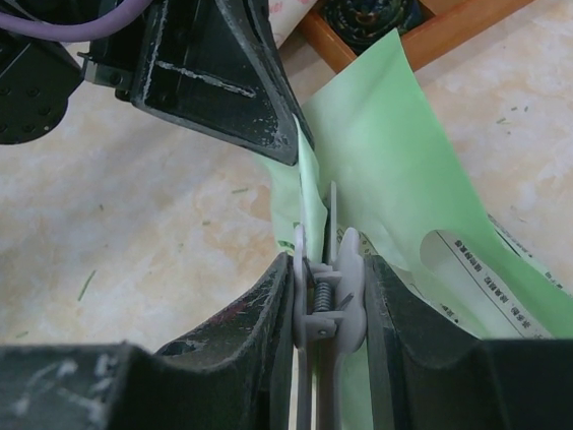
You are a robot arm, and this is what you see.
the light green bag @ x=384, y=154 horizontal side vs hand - Right.
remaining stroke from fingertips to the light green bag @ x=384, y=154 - 3.0 inches.
